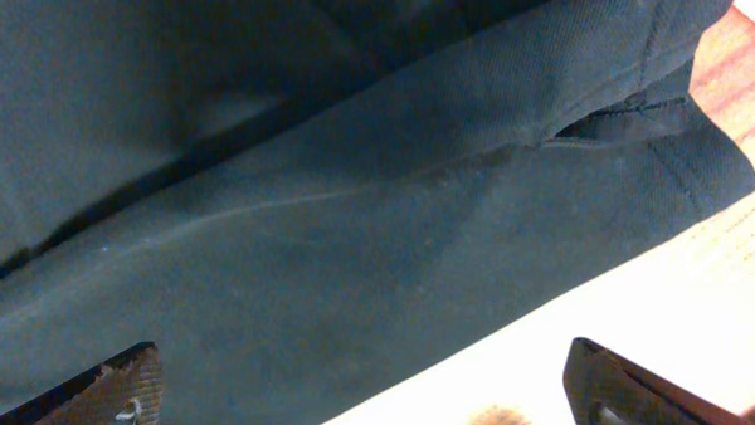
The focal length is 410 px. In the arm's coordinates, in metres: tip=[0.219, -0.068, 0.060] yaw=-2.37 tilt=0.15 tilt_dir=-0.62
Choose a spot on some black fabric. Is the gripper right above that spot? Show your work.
Black fabric: pixel (311, 269)
Spot straight below the gripper: (365, 260)
Offset right in the image ≈ -0.023 m
Offset up in the image ≈ -0.005 m
Image right, in the arm's axes = (cos(yaw), sin(yaw)) = (cos(-2.37), sin(-2.37)) = (-0.717, -0.697)
Image up, in the arm's axes = (-sin(yaw), cos(yaw)) = (0.697, -0.717)
Move = offset right × image right + offset up × image up = -0.023 × (-0.717, -0.697) + (-0.005) × (0.697, -0.717) = (0.013, 0.020) m
Target = tip + move = (0.219, -0.068) + (0.013, 0.020) = (0.232, -0.048) m
Length of the move = √(0.013² + 0.020²) = 0.024 m
Lined up (within 0.02 m)? 0.024 ≥ 0.02, so no
